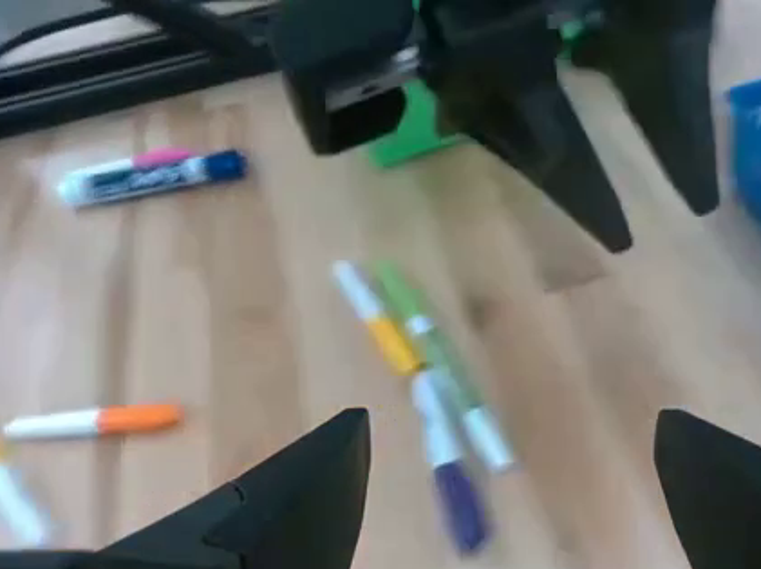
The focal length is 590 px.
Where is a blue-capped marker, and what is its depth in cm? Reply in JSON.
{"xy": [112, 186], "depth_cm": 37.7}
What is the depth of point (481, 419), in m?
0.260
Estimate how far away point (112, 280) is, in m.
0.345
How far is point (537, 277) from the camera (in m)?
0.315
